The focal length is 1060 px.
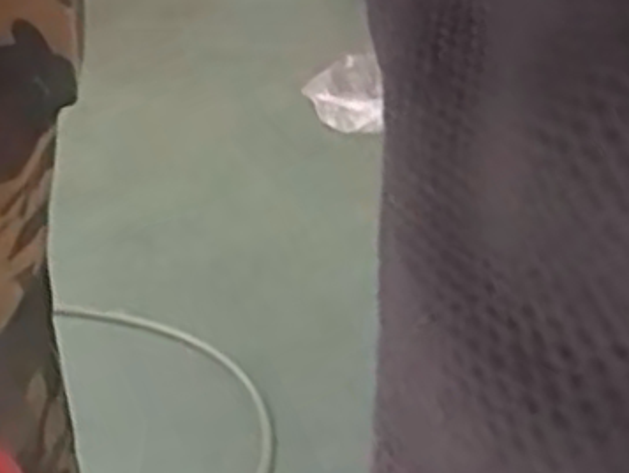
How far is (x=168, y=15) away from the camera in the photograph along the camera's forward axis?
2065 mm

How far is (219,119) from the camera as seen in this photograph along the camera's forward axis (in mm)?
1856

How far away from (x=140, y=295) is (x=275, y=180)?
0.351m

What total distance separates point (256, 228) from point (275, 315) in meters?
0.218

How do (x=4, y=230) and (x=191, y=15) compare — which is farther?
(x=191, y=15)

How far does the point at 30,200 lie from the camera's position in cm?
56.3

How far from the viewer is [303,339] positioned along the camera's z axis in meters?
1.407

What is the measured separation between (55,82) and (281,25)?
209.4 centimetres

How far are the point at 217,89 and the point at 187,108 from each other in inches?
3.11

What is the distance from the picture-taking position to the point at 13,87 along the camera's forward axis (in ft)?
1.629

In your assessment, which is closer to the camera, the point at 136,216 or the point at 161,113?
the point at 136,216

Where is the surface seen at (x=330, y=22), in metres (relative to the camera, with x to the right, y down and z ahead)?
(0.038, -0.515, 2.553)

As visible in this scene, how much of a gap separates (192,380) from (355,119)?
2.380ft

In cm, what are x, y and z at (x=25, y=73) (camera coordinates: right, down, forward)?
(-13.1, -7.5, 50.2)

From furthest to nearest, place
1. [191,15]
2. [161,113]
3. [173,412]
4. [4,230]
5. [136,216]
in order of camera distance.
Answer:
[191,15] > [161,113] > [136,216] > [173,412] > [4,230]

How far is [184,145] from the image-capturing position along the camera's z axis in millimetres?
1790

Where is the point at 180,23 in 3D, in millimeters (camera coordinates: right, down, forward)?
(-255, -408, 2072)

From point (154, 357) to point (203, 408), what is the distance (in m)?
0.103

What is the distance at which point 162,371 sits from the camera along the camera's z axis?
4.144ft

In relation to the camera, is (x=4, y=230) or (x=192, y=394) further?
(x=192, y=394)

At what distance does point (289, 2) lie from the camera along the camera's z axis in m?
2.608

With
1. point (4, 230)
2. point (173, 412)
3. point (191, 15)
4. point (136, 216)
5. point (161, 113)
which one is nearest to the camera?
point (4, 230)

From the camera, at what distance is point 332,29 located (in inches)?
100.22
